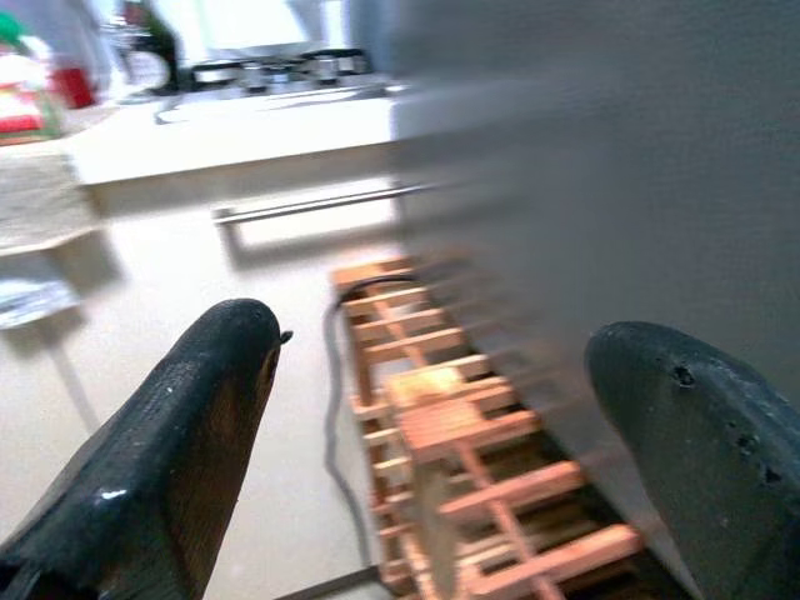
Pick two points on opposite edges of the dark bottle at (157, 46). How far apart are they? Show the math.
Real span ≈ 6.5 cm
Edges: (131, 49), (176, 44)
Apparent span = √((176 - 131)² + (49 - 44)²) = 45 px
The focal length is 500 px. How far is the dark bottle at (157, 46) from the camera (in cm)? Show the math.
Distance from the camera = focal length × real span / apparent span = 500 × 6.5 / 45 = 72.2 cm
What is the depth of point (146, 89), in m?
0.776
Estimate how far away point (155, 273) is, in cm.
48.5
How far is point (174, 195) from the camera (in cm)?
46.3
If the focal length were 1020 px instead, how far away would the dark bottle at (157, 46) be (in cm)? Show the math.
Distance from the camera = focal length × real span / apparent span = 1020 × 6.5 / 45 = 147.3 cm
